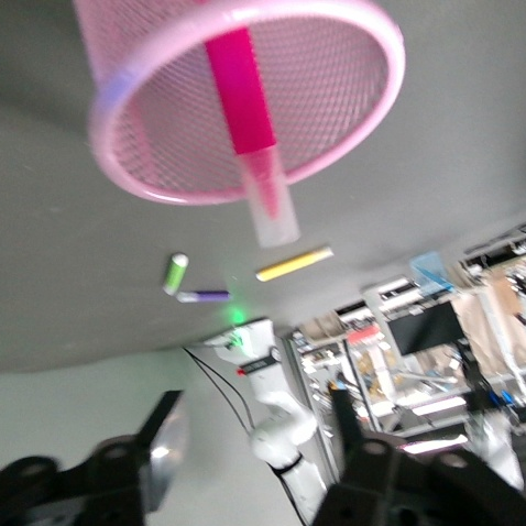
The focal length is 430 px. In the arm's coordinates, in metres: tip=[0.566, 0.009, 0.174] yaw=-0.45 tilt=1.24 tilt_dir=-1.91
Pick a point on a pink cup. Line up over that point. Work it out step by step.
Pink cup: pixel (337, 88)
Spot straight below the gripper: (144, 61)
Gap right in the image ≈ 0.066 m
Gap up in the image ≈ 0.044 m, after correcting for the viewing angle (in raw pixels, the point is below the landing spot)
Image right, in the arm's axes = (cos(yaw), sin(yaw)) = (cos(-0.45), sin(-0.45)) = (0.900, -0.435)
Image up, in the arm's axes = (-sin(yaw), cos(yaw)) = (0.435, 0.900)
Move = gap right × image right + gap up × image up = 0.066 × (0.900, -0.435) + 0.044 × (0.435, 0.900) = (0.079, 0.011) m
Target = tip + move = (0.566, 0.009) + (0.079, 0.011) = (0.645, 0.020) m
Distance to move = √(0.079² + 0.011²) = 0.080 m
Lined up to begin with (within 0.02 m)? 0.080 ≥ 0.02, so no
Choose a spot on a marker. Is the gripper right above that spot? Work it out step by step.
Marker: pixel (242, 99)
Spot straight below the gripper: (144, 61)
Gap right in the image ≈ 0.031 m
Gap up in the image ≈ 0.057 m, after correcting for the viewing angle (in raw pixels, the point is below the landing spot)
Image right, in the arm's axes = (cos(yaw), sin(yaw)) = (cos(-0.45), sin(-0.45)) = (0.900, -0.435)
Image up, in the arm's axes = (-sin(yaw), cos(yaw)) = (0.435, 0.900)
Move = gap right × image right + gap up × image up = 0.031 × (0.900, -0.435) + 0.057 × (0.435, 0.900) = (0.053, 0.038) m
Target = tip + move = (0.566, 0.009) + (0.053, 0.038) = (0.619, 0.047) m
Distance to move = √(0.053² + 0.038²) = 0.065 m
Lined up (within 0.02 m)? 0.065 ≥ 0.02, so no
